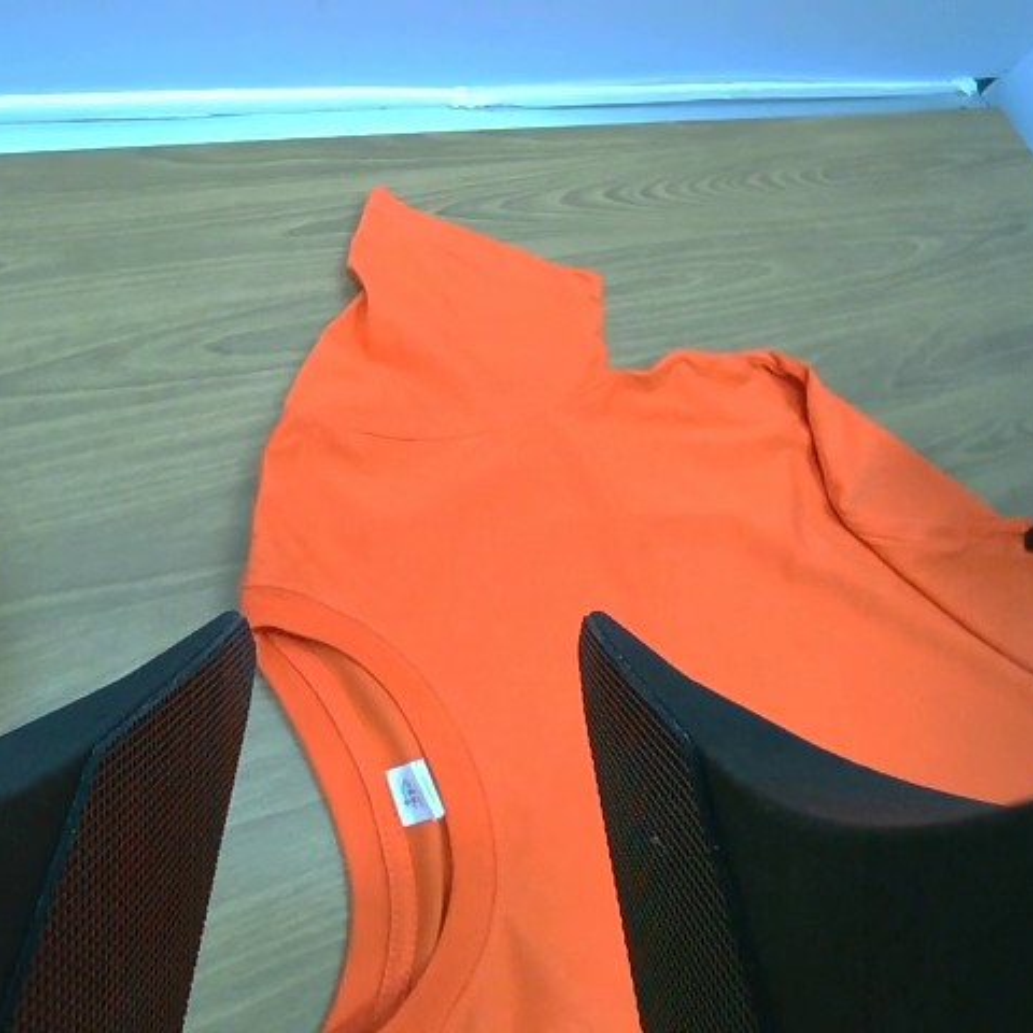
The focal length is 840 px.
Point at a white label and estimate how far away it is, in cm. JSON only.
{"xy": [409, 780], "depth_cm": 37.4}
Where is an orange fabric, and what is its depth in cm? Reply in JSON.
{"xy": [476, 485], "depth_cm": 45.4}
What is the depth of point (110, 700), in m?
0.103
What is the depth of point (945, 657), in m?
0.493
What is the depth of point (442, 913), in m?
0.362
